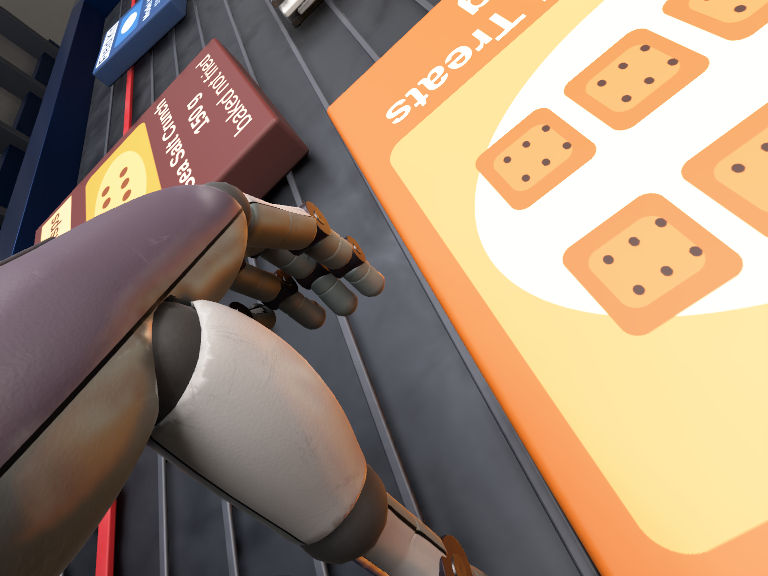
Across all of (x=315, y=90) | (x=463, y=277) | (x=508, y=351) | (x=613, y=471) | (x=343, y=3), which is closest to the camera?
(x=613, y=471)

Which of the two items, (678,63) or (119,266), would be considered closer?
(119,266)

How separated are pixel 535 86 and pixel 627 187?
9.1 cm

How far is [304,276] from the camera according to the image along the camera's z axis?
0.701 feet

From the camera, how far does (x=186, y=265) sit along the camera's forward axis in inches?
3.52

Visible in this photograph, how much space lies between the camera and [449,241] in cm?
24.8

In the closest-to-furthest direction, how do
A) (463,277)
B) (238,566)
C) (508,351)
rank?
(508,351) < (463,277) < (238,566)

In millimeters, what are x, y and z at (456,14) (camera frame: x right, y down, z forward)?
(51, -194, 331)

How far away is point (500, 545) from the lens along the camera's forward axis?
0.739ft

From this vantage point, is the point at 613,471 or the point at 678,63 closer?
the point at 613,471

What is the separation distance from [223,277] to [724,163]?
19.5 cm

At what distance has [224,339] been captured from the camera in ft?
0.266

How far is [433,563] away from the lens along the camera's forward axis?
11.7cm

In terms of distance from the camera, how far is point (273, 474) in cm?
8.5

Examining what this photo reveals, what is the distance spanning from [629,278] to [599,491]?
0.082 m

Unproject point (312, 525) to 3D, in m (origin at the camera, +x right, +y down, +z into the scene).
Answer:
(-0.014, 0.047, 0.093)

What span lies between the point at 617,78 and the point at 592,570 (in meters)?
0.227

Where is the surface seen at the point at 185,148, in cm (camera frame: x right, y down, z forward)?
(-21.5, -15.1, 50.5)

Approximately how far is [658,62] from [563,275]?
116 mm

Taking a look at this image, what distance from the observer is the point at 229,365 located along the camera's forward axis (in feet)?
0.262

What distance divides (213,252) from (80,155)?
1.083 metres

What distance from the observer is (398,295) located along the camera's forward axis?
0.328 meters
